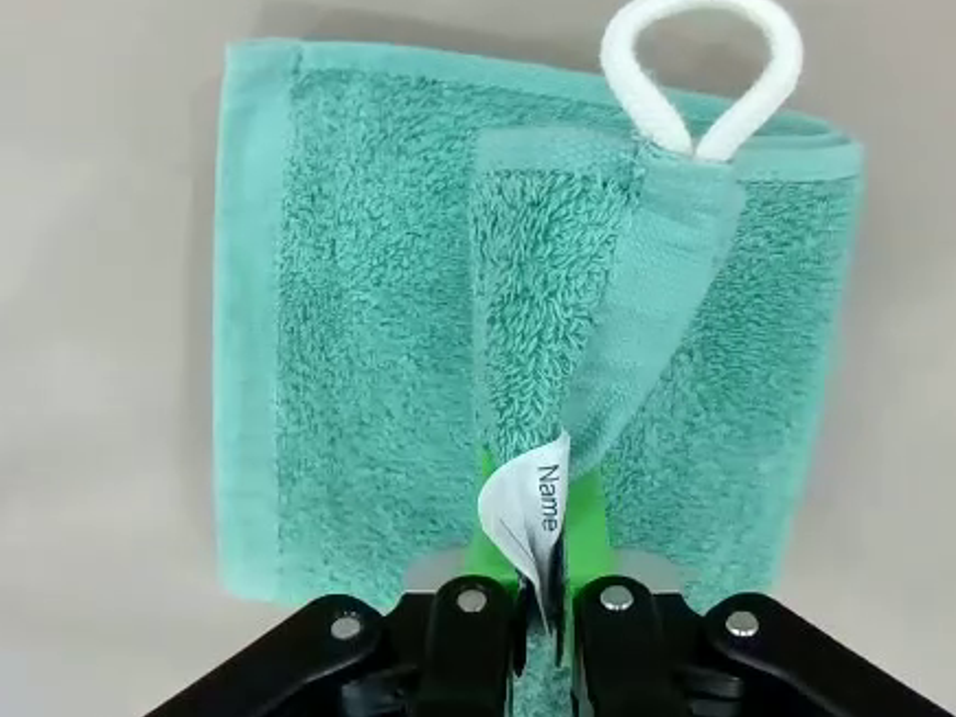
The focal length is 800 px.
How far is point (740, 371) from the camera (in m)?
0.200
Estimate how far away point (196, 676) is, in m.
0.270
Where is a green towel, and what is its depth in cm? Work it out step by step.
Pixel: (437, 220)
Edge pixels: (216, 318), (829, 346)
Span in pixels = sqrt((829 - 216)^2 + (346 - 318)^2) = 614 px
Actual span ≈ 16.5 cm
Depth = focal length * actual span / span in pixels = 800 * 16.5 / 614 = 21.5 cm
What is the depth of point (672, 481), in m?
0.204
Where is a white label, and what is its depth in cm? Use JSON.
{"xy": [525, 494], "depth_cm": 12.5}
